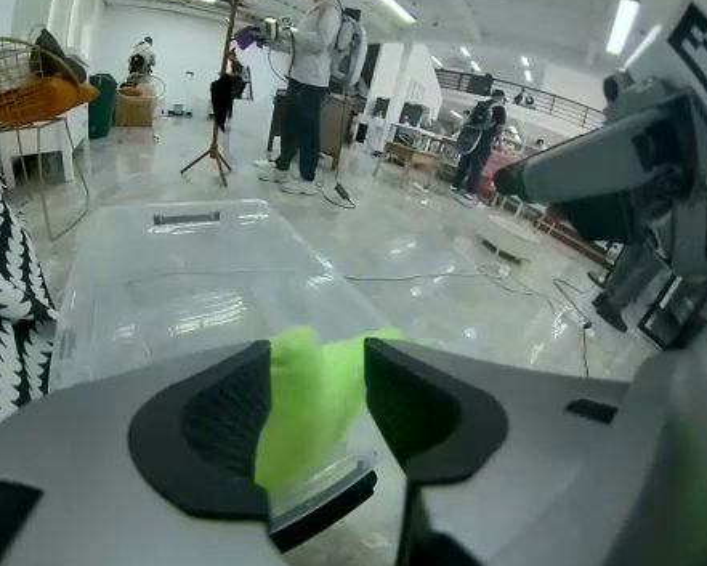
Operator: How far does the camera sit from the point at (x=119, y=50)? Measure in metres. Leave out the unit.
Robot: 1.91
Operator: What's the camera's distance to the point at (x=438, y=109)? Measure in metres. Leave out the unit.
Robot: 4.65
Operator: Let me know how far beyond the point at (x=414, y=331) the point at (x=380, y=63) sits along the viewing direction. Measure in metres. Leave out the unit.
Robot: 3.21
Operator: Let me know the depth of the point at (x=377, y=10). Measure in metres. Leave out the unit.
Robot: 2.84
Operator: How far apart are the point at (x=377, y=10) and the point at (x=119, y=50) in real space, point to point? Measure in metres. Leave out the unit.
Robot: 5.29
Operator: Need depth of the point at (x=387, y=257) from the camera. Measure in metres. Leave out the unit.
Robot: 1.20
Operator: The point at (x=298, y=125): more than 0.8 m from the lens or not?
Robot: Yes
